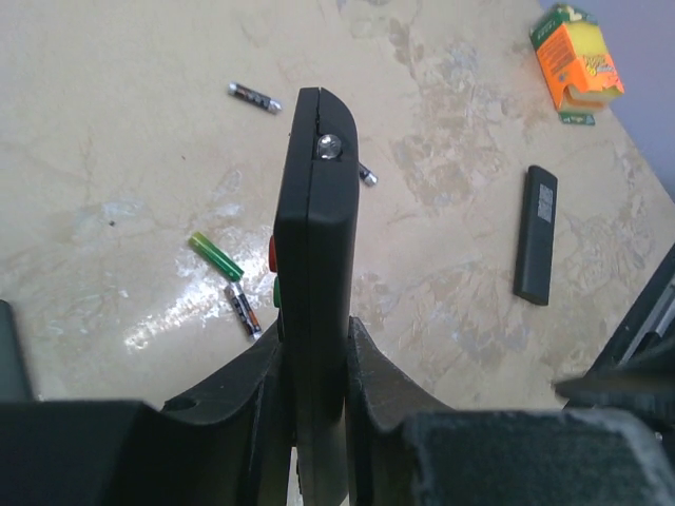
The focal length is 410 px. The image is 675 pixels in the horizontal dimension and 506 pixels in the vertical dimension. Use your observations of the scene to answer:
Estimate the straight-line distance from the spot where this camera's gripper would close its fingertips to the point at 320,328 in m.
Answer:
0.07

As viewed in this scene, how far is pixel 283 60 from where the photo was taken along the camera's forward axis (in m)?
0.36

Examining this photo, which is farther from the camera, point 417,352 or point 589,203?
point 589,203

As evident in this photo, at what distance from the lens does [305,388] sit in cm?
9.6

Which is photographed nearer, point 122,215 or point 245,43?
point 122,215

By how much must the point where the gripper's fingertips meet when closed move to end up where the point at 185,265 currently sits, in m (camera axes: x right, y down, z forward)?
(-0.100, -0.018, 0.130)

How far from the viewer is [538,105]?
502 millimetres

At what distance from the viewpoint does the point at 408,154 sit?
39.0cm

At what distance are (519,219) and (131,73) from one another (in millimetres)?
376

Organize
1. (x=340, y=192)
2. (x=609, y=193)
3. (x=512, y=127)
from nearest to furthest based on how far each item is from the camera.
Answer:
(x=340, y=192)
(x=512, y=127)
(x=609, y=193)

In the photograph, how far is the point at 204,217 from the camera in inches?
11.52

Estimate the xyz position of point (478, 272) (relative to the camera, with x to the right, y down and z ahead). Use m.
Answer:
(0.125, 0.015, 0.384)

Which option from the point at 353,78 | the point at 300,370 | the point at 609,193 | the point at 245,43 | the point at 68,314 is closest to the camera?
the point at 300,370

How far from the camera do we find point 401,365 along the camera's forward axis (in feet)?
1.06

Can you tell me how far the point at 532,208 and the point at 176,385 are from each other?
0.37m

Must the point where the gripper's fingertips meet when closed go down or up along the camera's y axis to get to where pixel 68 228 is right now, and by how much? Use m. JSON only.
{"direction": "up", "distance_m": 0.042}

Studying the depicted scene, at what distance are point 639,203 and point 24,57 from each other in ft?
2.17

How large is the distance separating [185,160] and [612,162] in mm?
528

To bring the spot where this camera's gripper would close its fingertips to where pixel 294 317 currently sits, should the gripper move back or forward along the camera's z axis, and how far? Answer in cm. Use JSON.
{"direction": "back", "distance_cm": 6.9}

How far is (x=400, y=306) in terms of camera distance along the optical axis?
13.34 inches

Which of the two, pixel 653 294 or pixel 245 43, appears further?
pixel 653 294

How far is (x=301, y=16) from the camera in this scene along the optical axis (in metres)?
0.38

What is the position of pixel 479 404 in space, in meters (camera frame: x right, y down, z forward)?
(0.114, 0.125, 0.345)

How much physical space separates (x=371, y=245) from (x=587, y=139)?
37.3 centimetres

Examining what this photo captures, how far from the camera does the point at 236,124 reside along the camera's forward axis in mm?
324

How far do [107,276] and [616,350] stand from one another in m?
0.48

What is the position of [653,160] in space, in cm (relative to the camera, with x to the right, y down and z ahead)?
(44.7, -13.8, 58.8)
